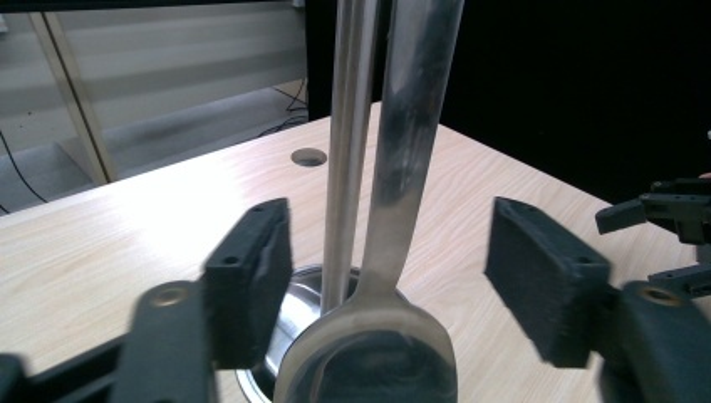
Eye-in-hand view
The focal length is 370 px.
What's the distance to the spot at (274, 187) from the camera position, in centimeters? about 43.7 cm
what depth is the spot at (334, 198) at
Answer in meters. about 0.194 m
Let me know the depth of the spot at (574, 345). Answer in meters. about 0.075 m
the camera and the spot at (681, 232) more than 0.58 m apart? nope
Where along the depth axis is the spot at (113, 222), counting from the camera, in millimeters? about 364 mm
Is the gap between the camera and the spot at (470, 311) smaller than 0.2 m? nope
